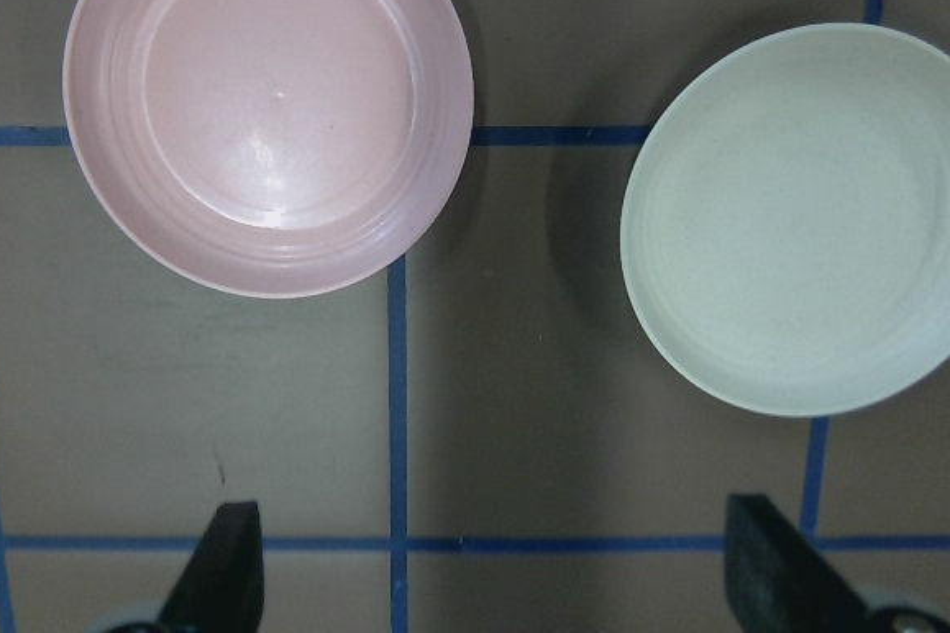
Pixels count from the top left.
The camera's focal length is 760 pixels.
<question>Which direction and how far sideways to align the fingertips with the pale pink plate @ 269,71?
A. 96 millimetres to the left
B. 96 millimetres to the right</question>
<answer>A</answer>
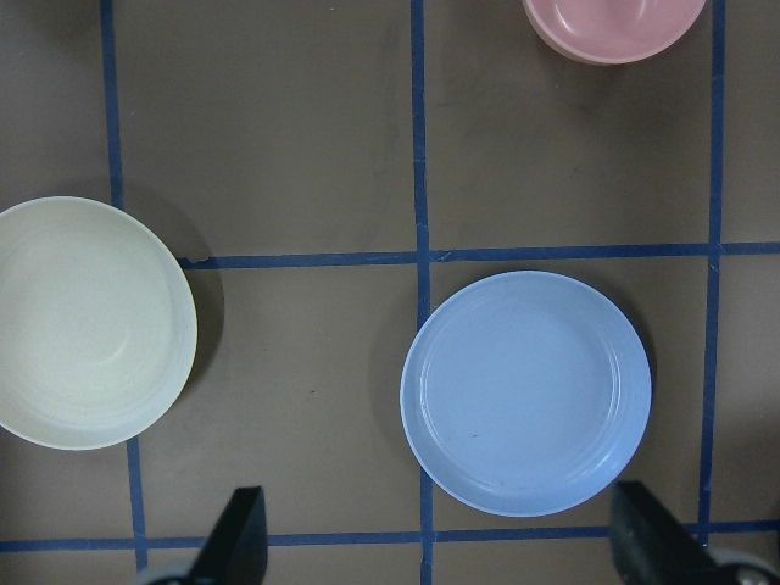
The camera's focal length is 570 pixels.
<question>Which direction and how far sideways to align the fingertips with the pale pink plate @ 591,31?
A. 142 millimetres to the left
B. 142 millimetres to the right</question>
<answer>B</answer>
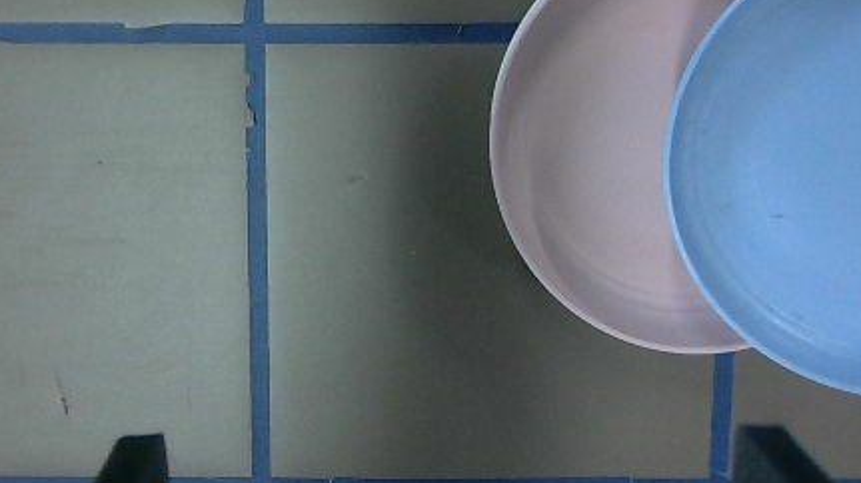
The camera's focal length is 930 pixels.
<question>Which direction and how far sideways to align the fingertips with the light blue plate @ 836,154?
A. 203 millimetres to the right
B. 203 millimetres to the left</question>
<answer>A</answer>
